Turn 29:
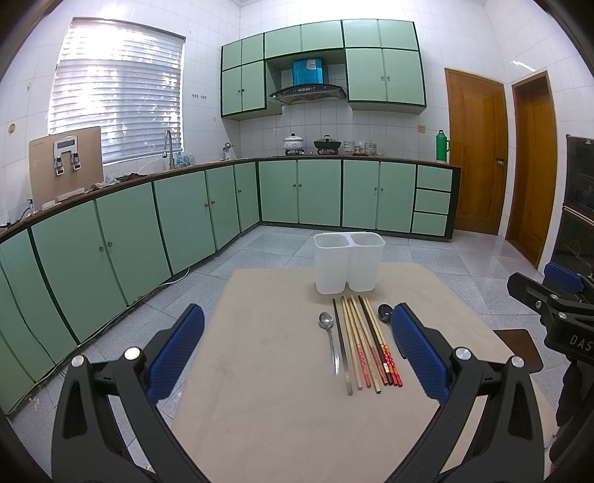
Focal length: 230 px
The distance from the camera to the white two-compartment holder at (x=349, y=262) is 0.5 m.
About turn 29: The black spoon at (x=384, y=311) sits 0.4 m from the camera.
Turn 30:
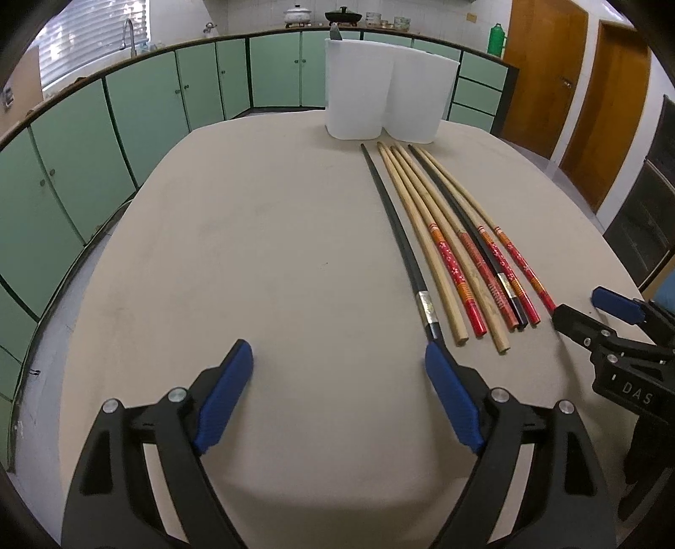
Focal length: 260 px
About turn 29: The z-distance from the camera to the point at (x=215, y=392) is 0.3 m.
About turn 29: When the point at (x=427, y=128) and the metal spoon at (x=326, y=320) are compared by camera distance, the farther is the point at (x=427, y=128).
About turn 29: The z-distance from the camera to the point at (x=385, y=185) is 2.0 m.
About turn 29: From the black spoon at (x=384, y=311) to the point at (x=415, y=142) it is 2.5 m.
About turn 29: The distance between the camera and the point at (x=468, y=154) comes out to 2.0 m.
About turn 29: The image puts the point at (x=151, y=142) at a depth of 1.6 m.
